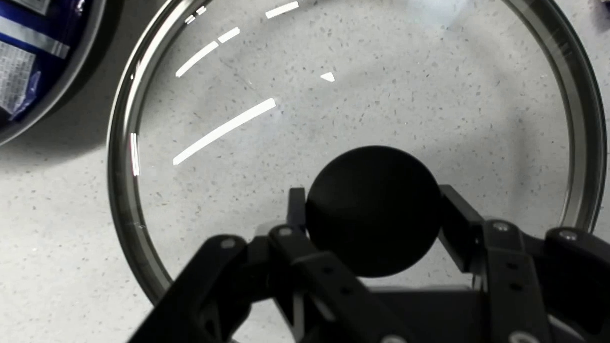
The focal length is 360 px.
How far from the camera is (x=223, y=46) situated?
0.257 meters

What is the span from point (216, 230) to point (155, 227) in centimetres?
4.8

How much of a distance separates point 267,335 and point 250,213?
0.117 meters

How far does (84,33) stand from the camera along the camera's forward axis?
7.84 inches

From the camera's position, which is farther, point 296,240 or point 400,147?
point 400,147

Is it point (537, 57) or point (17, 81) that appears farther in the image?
point (537, 57)

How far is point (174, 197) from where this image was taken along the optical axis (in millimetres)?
286

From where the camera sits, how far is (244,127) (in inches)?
10.74

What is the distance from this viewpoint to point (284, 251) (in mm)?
109

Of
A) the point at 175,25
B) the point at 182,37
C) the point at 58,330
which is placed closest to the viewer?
the point at 175,25

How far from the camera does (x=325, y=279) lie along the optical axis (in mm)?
90

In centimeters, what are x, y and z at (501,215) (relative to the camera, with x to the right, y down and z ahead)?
(16.1, 3.6, 30.0)

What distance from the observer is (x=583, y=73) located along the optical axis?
7.78 inches

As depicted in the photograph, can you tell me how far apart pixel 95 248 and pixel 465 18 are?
1.092 ft

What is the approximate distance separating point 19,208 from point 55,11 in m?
0.165

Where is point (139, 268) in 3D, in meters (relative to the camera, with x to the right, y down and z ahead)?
(-0.097, 0.057, 0.214)

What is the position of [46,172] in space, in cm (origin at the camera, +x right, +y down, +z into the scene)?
(-19.7, 0.1, 27.7)

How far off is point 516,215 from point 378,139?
0.134 m

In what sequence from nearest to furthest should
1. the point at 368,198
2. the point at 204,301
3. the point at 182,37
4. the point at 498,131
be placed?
the point at 204,301
the point at 368,198
the point at 182,37
the point at 498,131

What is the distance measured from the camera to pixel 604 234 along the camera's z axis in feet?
0.979

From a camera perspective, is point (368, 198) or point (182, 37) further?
point (182, 37)

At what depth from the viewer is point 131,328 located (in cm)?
31.7

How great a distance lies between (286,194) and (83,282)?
0.186 metres
